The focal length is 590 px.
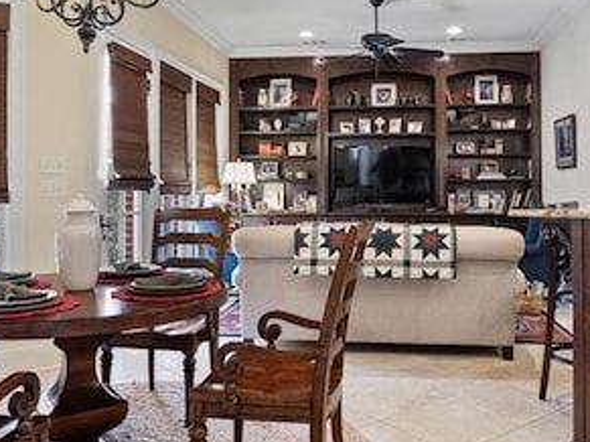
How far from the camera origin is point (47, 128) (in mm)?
3800

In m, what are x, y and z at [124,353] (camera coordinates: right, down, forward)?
(-1.22, 0.95, 4.42)

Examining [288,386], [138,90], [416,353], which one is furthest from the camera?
[138,90]

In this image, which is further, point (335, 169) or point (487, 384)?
point (335, 169)

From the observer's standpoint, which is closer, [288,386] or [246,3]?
[288,386]

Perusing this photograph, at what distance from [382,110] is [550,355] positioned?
4905 millimetres

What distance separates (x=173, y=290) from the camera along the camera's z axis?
2165 mm

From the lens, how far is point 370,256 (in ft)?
12.6

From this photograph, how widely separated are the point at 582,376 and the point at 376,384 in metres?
1.23

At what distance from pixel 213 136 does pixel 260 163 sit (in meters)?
1.00

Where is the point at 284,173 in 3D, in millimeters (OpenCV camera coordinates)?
(-120, -643, 7746)

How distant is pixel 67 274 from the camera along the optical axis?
2.31 meters

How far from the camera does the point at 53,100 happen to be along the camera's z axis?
3813mm

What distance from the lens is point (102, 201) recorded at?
431cm

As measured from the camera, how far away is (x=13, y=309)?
192 centimetres

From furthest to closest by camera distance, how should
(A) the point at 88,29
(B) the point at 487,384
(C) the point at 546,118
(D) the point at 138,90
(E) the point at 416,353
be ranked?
1. (C) the point at 546,118
2. (D) the point at 138,90
3. (E) the point at 416,353
4. (B) the point at 487,384
5. (A) the point at 88,29

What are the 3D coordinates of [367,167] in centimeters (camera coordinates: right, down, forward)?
(92, -68, 728)

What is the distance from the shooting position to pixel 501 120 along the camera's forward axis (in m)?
7.19

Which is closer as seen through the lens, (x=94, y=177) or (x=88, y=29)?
(x=88, y=29)

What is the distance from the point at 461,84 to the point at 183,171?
12.4ft

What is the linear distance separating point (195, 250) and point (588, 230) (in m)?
4.46

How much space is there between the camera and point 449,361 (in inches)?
151

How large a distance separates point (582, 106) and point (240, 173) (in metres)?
3.65
